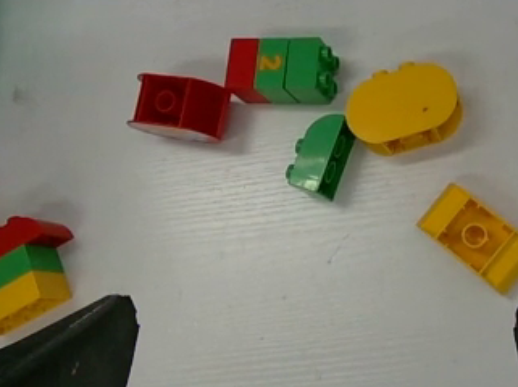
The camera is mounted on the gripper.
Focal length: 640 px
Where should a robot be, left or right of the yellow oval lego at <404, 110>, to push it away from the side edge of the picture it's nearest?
right
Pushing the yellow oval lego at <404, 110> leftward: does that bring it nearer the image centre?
yes
